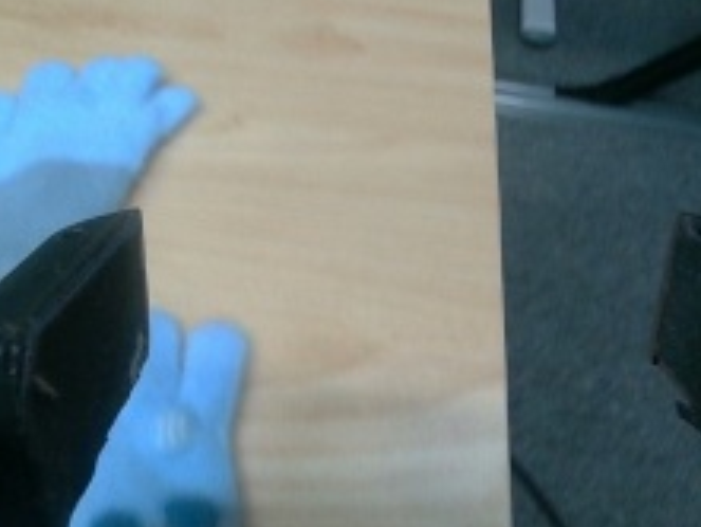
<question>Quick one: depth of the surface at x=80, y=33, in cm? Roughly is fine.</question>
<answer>31</answer>
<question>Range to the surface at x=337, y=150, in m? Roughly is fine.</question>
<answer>0.28</answer>
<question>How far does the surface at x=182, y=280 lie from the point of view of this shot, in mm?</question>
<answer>234</answer>
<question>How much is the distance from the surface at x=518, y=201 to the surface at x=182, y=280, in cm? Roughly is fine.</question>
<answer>92</answer>
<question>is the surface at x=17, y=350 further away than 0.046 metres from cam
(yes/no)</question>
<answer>Yes.</answer>
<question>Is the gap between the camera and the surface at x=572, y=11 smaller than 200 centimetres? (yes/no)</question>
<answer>Yes.</answer>
